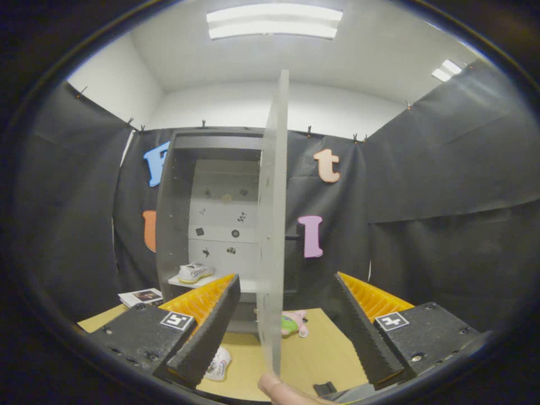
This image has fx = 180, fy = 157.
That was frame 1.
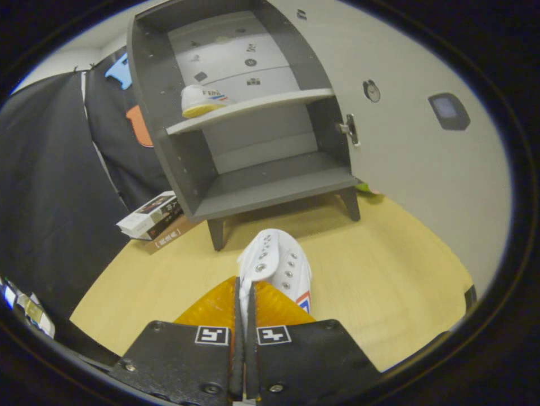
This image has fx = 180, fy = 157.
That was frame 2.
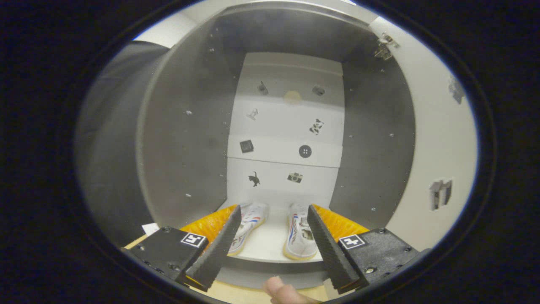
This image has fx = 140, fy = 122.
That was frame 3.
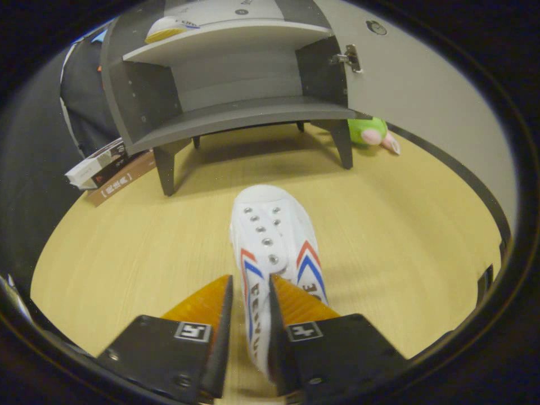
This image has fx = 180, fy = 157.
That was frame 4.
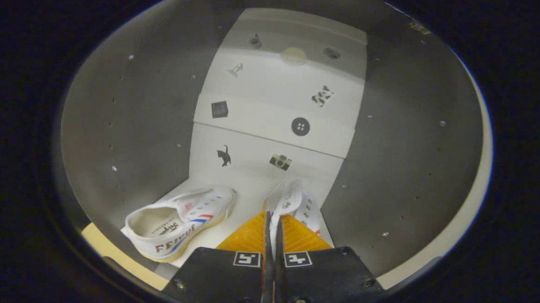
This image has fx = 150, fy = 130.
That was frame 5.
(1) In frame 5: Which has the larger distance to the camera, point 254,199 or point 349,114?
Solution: point 254,199
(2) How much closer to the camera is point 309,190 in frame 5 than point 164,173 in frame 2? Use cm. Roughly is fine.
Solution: 42 cm
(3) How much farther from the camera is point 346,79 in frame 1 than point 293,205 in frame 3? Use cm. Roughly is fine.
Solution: 100 cm
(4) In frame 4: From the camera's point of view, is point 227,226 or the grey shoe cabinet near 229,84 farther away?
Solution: the grey shoe cabinet near 229,84
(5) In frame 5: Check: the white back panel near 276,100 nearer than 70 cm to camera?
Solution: yep
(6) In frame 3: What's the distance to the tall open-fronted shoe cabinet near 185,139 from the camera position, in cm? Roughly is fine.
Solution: 20 cm
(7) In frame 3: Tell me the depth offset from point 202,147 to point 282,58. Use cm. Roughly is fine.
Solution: 11 cm
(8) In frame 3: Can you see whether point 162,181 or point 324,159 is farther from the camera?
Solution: point 324,159
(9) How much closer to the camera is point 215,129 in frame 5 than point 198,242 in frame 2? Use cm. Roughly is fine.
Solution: 20 cm
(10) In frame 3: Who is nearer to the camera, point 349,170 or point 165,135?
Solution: point 165,135
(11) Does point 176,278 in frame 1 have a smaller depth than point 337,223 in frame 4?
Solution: nope
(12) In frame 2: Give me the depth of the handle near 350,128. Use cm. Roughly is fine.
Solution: 29 cm
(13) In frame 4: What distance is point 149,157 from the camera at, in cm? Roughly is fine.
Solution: 41 cm
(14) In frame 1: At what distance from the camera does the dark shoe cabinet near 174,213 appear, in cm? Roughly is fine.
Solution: 66 cm
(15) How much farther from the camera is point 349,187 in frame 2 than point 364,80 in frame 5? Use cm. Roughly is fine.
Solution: 15 cm
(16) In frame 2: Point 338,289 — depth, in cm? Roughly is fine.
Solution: 26 cm
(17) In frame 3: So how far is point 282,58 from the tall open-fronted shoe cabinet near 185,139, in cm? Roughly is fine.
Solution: 44 cm
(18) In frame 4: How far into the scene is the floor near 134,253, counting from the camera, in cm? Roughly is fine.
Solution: 20 cm
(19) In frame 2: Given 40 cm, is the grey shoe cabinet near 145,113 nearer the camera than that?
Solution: yep
